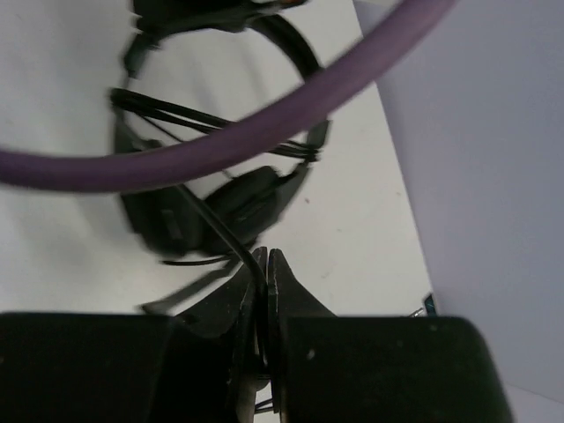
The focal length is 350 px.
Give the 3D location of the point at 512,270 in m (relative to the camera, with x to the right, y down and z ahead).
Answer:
(0.362, 0.085, 0.537)

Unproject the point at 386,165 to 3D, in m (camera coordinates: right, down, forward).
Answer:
(0.177, -0.088, 0.586)

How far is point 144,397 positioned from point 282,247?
1.419 feet

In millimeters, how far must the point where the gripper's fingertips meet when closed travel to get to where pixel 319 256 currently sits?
356

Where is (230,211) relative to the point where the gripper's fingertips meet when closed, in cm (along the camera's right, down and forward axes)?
(-3.7, -2.1, 13.8)

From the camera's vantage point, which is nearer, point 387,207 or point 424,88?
point 424,88

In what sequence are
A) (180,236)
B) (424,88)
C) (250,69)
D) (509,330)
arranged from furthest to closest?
1. (509,330)
2. (424,88)
3. (250,69)
4. (180,236)

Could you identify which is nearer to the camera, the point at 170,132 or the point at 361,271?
the point at 170,132

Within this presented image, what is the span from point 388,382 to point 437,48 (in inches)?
22.46

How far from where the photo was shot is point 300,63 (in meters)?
0.26

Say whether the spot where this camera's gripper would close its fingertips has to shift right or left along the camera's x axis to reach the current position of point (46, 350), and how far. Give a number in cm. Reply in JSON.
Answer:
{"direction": "left", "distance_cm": 1.6}

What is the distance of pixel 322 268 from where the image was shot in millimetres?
500

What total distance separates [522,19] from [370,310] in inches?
17.30

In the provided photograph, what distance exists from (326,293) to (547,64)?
0.40 meters

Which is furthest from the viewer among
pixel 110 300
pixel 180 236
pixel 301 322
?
pixel 110 300

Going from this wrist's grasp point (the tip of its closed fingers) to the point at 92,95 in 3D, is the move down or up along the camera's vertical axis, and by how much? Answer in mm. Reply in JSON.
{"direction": "up", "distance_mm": 135}

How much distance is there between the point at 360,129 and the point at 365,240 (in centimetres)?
17.8

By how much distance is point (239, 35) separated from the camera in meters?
0.43

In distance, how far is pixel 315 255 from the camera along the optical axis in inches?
19.43

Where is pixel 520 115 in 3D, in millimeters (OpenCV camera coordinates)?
(312, -134, 448)

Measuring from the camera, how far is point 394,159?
1.965 feet

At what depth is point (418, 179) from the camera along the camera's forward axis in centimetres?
60.0

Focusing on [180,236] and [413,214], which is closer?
[180,236]

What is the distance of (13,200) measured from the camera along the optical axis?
0.982ft

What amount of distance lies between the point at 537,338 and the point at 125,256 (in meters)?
0.62

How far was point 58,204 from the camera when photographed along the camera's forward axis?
31.8 centimetres

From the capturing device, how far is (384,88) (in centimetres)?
58.1
